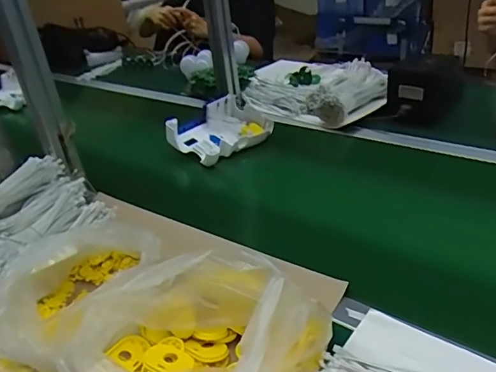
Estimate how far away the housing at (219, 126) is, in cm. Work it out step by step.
Opposite edges: (175, 149), (261, 113)
Actual span ≈ 18.7 cm
Apparent span = √((261 - 175)² + (149 - 113)²) = 93 px
Focal length ≈ 470 px
Depth = focal length · actual span / apparent span = 470 · 18.7 / 93 = 94.5 cm
